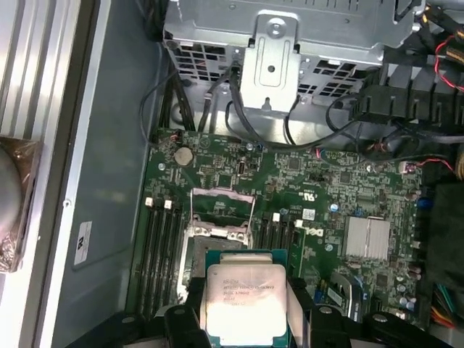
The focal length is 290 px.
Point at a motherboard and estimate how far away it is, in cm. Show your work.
Pixel: (220, 192)
Edges: (139, 222), (414, 232)
Span in the image = sqrt((414 - 139)^2 + (232 - 222)^2) = 275 px
Real span ≈ 30.2 cm
Depth = focal length * real span / span in the image = 290 * 30.2 / 275 = 31.8 cm
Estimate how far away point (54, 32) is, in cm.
35.4
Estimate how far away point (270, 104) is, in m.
0.243
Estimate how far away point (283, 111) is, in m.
0.242
